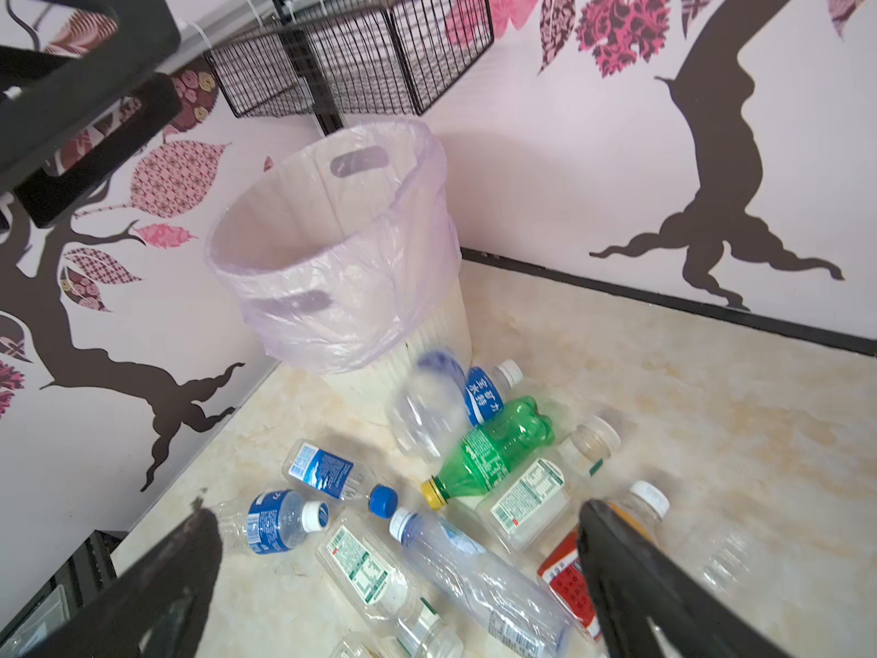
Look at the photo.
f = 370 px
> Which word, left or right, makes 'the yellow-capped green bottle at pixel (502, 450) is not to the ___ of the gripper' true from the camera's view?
Left.
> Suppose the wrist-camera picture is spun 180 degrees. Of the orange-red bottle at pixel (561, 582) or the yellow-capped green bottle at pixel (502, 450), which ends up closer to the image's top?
The orange-red bottle.
